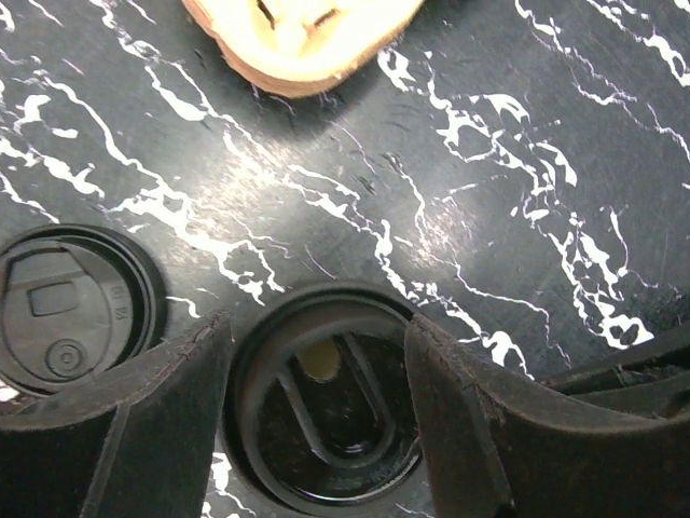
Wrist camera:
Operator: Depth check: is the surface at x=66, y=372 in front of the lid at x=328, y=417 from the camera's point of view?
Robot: No
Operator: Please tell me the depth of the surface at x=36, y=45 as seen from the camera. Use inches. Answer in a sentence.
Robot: The surface at x=36, y=45 sits 9.5 inches from the camera.
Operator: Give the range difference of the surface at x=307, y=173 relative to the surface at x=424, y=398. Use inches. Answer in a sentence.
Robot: From the viewpoint, the surface at x=307, y=173 is farther than the surface at x=424, y=398 by approximately 5.9 inches.
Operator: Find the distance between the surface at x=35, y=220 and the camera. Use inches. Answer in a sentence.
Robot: In this image, the depth of the surface at x=35, y=220 is roughly 9.6 inches.
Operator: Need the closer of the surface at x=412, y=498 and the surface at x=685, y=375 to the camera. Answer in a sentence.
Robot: Weighing the surface at x=412, y=498 against the surface at x=685, y=375 for camera distance, the nearer is the surface at x=685, y=375.
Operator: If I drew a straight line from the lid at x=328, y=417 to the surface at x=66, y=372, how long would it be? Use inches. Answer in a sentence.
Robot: The surface at x=66, y=372 lies at a distance from the lid at x=328, y=417 of about 5.5 inches.
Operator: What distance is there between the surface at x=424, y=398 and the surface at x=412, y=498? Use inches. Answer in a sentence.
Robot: A string stretched from the surface at x=424, y=398 to the surface at x=412, y=498 would measure 8.1 inches.
